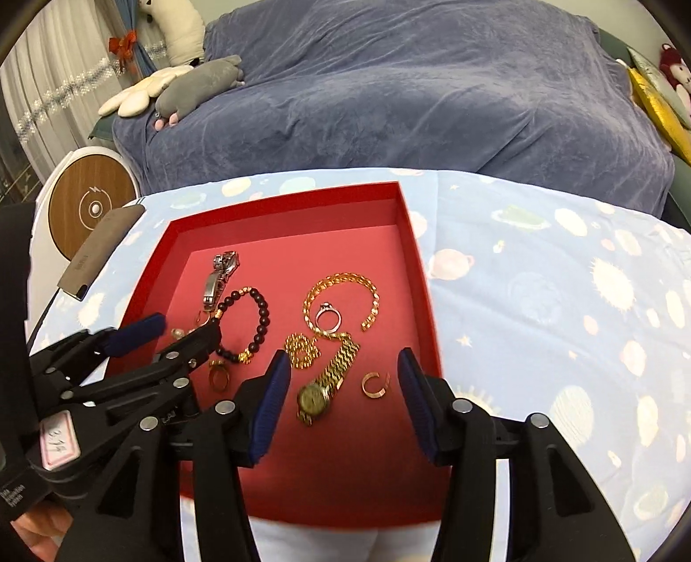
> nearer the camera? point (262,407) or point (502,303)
point (262,407)
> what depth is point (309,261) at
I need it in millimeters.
244
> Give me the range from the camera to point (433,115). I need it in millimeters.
580
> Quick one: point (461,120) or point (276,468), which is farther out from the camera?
point (461,120)
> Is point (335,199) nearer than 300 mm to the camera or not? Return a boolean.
true
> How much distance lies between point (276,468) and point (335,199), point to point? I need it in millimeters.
219
